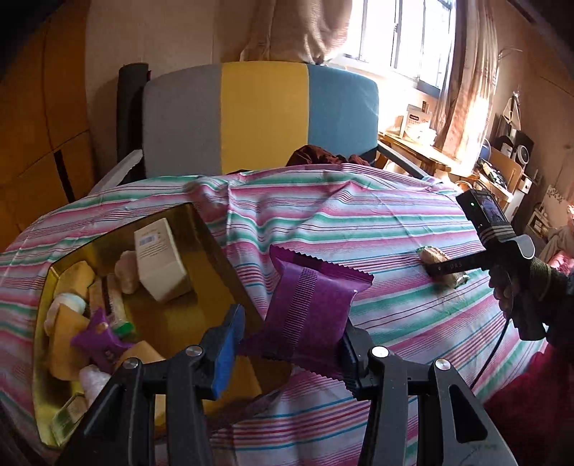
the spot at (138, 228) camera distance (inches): 10.8
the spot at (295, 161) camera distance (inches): 26.6
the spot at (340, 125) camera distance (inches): 34.4
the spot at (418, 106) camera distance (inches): 36.1
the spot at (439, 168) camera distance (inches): 32.7
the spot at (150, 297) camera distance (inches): 9.4
